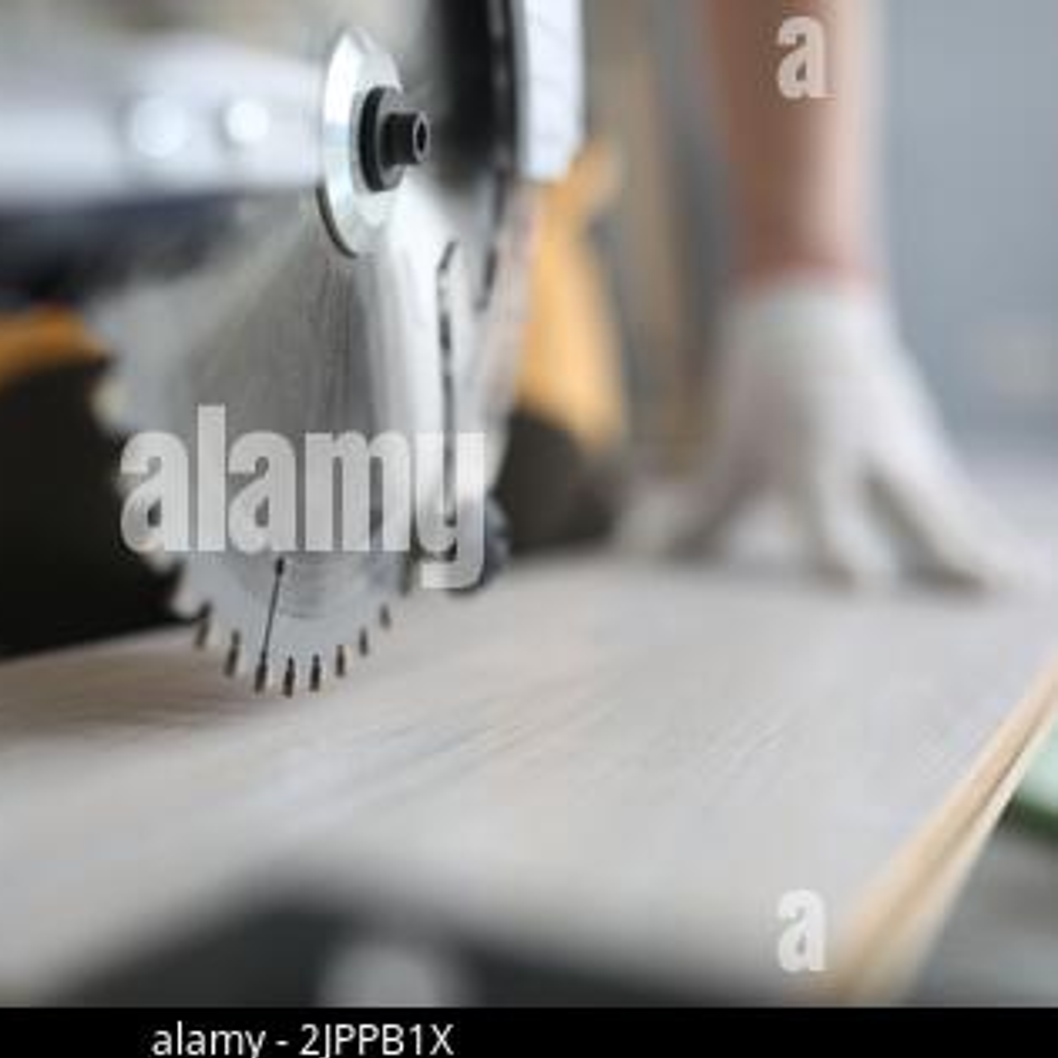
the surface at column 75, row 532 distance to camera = 40.7 inches
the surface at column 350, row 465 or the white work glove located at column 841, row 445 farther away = the white work glove located at column 841, row 445
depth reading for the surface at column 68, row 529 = 40.9 inches
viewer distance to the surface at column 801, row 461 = 43.5 inches
